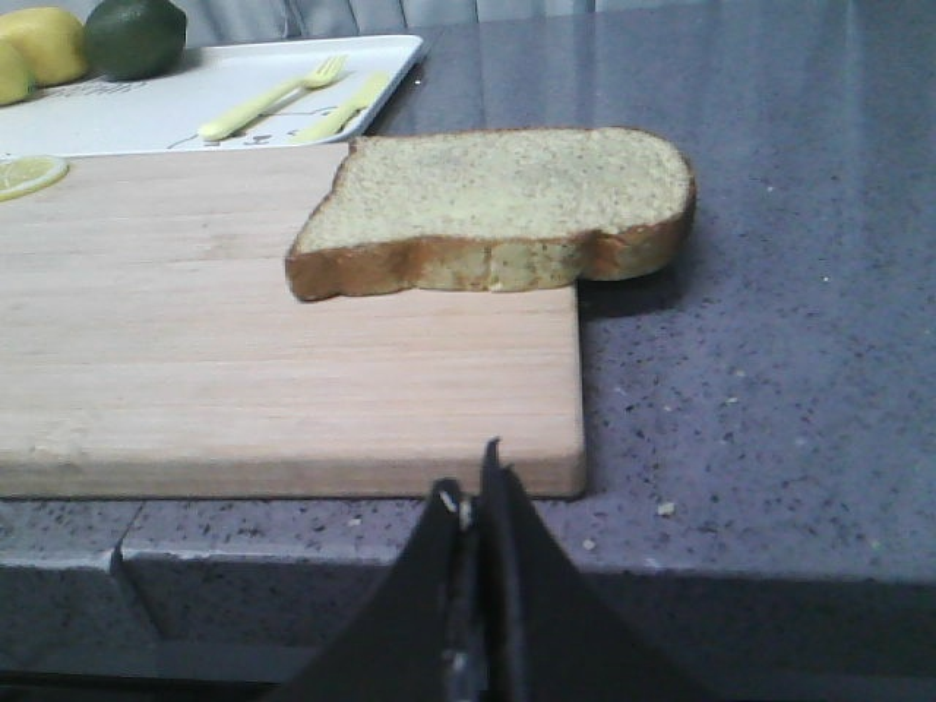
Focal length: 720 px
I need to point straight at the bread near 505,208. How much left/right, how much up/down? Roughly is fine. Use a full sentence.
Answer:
Aiming the tool tip at the bread near 505,208 without moving forward requires 1 cm right and 2 cm up.
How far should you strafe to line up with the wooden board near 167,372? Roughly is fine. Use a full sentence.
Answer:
The lateral offset of the wooden board near 167,372 from the gripper fingertips is 10 cm left.
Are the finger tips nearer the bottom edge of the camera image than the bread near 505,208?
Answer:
Yes.
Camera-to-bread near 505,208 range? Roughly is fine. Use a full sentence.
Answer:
Looking through the camera, the bread near 505,208 is about 27 cm away.
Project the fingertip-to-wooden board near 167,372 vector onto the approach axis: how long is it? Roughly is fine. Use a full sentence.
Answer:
The forward distance from the fingertips along the tool axis to the wooden board near 167,372 is 11 cm.
